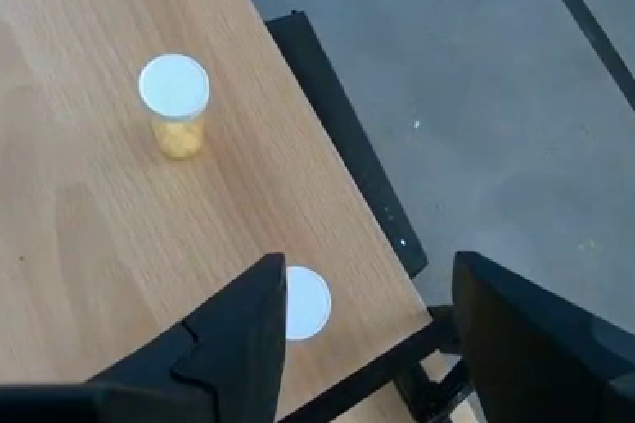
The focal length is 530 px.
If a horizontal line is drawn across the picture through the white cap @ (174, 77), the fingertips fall below it.
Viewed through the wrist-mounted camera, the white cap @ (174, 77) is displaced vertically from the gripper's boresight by 0.021 m up.
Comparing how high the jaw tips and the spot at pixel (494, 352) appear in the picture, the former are higher.
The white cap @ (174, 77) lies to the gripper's left.
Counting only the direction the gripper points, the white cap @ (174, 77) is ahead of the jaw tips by 0.111 m.
